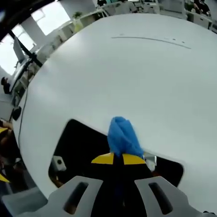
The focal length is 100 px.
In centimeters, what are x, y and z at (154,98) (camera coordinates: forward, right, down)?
(15.4, 8.1, -1.8)

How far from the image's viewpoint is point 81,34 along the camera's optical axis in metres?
0.500

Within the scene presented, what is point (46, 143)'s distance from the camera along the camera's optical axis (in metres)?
0.193

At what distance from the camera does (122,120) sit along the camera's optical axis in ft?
0.420

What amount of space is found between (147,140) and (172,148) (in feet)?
0.143

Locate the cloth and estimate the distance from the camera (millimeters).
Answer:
(122, 136), 111 millimeters

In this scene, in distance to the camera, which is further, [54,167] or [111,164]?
[54,167]

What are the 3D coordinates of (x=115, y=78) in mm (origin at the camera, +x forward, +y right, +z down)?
(202, 14, -67)

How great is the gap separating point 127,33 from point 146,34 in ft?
0.271

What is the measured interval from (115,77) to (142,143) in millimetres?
147

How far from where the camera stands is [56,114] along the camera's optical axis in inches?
8.64

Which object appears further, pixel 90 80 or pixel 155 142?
pixel 90 80

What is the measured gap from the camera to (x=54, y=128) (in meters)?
0.201

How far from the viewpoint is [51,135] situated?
198 millimetres

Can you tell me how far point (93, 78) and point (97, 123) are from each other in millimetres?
120

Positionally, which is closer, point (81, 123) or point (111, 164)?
point (111, 164)

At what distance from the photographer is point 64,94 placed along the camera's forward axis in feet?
0.784

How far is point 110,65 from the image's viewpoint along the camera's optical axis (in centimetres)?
22.7

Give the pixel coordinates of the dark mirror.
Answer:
(77, 147)
